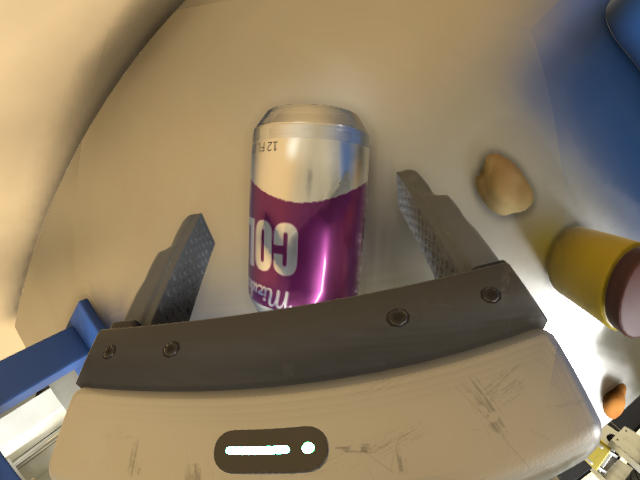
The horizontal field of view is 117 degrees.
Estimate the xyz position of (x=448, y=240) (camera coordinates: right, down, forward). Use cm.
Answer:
(4.1, 0.0, 9.5)

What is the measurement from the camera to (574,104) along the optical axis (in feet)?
0.517

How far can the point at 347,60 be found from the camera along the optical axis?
18.9 centimetres

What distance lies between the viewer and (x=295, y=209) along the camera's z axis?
0.146m

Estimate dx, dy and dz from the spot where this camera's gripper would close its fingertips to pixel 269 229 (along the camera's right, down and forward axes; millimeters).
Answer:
(-15, 10, 0)

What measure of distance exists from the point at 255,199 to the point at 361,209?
0.181 feet

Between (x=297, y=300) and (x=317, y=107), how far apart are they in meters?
0.096

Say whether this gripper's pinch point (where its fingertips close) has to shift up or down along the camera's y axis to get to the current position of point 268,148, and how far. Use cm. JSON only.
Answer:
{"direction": "up", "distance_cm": 2.9}

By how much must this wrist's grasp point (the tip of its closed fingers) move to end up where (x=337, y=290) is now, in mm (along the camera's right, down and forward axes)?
(19, 41, 6)

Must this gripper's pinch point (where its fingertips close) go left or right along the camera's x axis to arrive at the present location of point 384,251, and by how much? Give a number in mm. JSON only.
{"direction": "right", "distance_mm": 53}

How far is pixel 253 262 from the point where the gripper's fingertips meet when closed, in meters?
0.039

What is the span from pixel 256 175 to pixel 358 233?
6.1 cm

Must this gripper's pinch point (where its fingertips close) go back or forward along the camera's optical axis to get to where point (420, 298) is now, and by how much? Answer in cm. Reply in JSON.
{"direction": "back", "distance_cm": 9.0}

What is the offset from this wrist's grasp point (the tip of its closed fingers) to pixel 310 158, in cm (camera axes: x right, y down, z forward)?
(0.6, -2.2, -1.1)

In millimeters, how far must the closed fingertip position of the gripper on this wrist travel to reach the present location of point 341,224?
22

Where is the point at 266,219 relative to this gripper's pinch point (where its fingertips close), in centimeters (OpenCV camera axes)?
(-1.6, 0.5, 0.1)

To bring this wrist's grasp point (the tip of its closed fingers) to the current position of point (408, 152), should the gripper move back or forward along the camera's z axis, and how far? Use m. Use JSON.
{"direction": "forward", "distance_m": 0.040}

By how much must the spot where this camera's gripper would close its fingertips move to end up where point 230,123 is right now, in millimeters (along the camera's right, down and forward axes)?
(-56, -71, 62)

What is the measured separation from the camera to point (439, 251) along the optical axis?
0.325 feet

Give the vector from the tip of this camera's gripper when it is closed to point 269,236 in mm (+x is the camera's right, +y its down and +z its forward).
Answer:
(-15, 14, 1)
